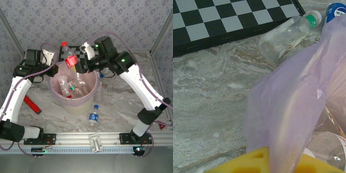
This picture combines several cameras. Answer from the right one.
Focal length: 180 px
Question: Not the length, the width: how wide is the green-capped bottle near (286, 36)? No need to be exact.
Answer: 6 cm

Question: What's the z-distance of the chessboard near (219, 14) from the camera? No need to be exact.
Answer: 41 cm

Question: What's the z-distance of the green-capped bottle near (286, 36) from the camera? No need to be exact.
Answer: 42 cm

